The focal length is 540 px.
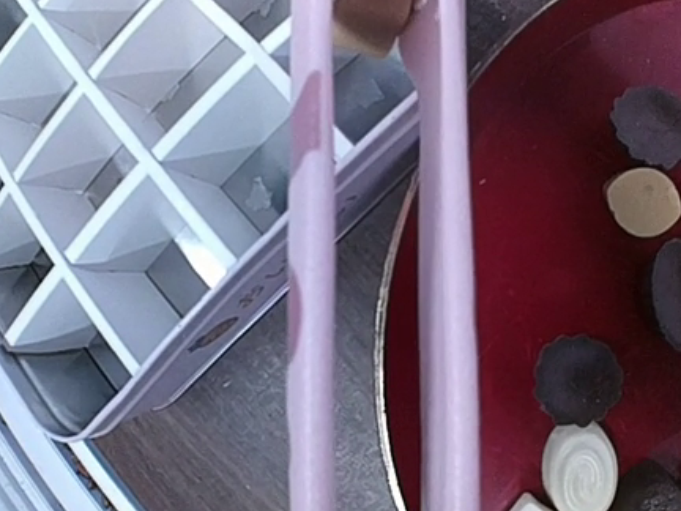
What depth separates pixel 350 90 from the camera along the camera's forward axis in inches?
7.38

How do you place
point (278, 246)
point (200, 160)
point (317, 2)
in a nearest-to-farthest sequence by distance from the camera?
point (317, 2) → point (278, 246) → point (200, 160)

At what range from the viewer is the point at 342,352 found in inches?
7.48

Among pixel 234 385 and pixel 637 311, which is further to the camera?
pixel 234 385

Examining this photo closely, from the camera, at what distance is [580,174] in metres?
0.171

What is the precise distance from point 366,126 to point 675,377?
14.3 centimetres

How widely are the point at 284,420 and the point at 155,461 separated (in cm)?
6.4

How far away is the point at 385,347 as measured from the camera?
0.525 ft

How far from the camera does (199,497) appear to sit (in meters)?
0.201

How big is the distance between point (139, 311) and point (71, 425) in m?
0.048

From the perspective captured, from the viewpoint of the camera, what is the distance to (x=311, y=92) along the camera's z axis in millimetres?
64

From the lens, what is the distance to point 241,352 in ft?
0.650

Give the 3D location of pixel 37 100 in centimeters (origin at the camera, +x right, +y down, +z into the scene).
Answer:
(-13.2, -6.7, 20.0)

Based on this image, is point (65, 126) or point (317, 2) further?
point (65, 126)

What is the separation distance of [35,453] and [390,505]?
171 millimetres

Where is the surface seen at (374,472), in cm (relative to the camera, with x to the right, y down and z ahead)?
(1.2, 8.0, 18.6)

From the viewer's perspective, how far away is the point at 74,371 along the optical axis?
192 mm

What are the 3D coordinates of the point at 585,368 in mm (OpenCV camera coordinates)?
(76, 35, 151)

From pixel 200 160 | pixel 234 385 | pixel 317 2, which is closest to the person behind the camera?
pixel 317 2

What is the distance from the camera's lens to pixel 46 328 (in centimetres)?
17.3

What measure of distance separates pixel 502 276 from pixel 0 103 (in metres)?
0.207

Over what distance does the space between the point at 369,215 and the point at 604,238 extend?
0.273ft
